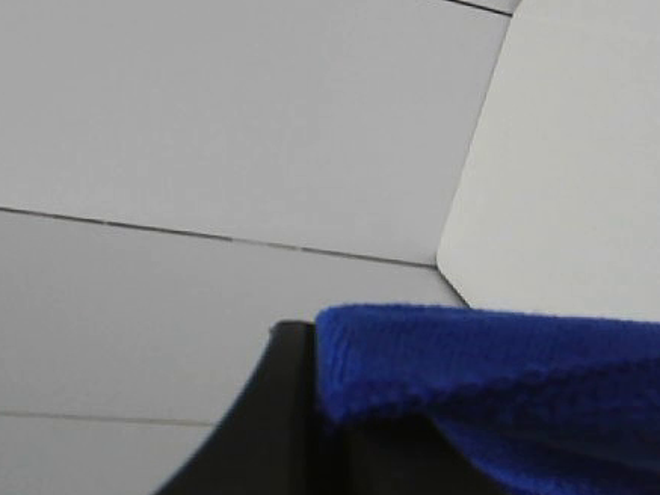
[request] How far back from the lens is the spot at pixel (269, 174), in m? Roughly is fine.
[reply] 0.99 meters.
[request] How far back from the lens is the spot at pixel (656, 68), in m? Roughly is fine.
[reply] 0.72 meters.
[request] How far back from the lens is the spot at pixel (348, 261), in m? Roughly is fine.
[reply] 1.12 meters.
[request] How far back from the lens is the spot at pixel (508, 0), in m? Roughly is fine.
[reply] 0.93 meters.
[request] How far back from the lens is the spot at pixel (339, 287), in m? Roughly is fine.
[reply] 1.08 meters.
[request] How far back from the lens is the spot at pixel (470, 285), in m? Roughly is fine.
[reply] 1.03 meters.
